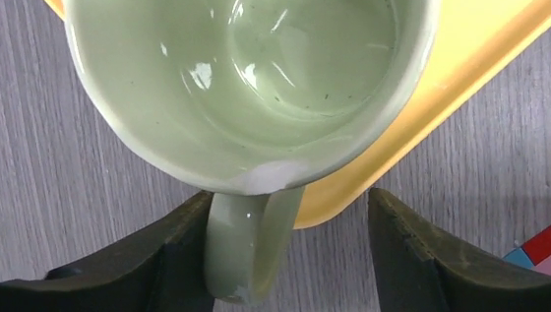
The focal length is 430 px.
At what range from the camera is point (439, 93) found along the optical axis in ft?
0.535

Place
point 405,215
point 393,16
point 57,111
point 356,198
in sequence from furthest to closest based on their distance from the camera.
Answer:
point 57,111 > point 356,198 > point 393,16 > point 405,215

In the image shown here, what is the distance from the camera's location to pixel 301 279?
19.6 centimetres

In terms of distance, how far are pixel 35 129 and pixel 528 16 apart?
0.231 metres

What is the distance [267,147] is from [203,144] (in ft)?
0.066

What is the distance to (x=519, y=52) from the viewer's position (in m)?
0.143

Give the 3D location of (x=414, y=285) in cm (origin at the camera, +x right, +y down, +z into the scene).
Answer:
(2.9, 2.7, 8.8)

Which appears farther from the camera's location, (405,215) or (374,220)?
(374,220)

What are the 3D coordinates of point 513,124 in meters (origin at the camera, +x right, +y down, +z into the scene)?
(0.093, -0.012, 0.160)

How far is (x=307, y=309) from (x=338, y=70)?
11.0cm

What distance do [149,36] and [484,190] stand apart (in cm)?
13.7

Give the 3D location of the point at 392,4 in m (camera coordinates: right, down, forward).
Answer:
(0.044, -0.056, 0.154)

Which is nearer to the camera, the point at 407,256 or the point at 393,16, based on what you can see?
the point at 407,256

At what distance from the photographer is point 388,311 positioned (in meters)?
0.117

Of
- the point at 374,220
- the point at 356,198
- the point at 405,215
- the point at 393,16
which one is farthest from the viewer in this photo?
the point at 356,198

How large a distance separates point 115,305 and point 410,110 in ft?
0.442

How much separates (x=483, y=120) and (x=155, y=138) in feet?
0.413

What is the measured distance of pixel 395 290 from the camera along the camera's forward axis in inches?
4.17

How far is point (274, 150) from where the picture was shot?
0.398 ft

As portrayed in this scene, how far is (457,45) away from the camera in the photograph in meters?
0.159

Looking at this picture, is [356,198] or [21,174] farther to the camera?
[21,174]

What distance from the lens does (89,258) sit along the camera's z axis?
0.286ft

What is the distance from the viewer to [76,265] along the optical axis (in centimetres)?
8.3
